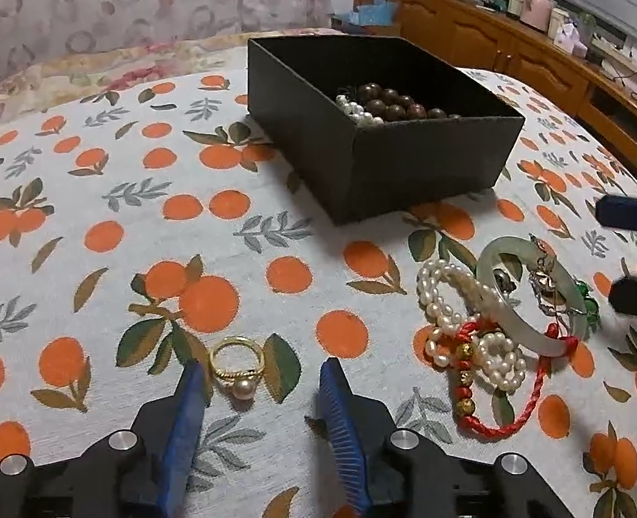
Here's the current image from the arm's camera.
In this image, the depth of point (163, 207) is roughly 0.179 metres.
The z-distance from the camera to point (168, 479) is 0.065 metres.
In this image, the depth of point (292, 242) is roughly 0.175 metres.
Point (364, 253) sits 0.176 metres from the camera.
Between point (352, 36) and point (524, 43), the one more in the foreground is point (352, 36).
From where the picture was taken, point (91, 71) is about 0.948 metres away.
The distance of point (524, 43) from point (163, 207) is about 1.592 metres.
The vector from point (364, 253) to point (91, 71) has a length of 1.236 metres.
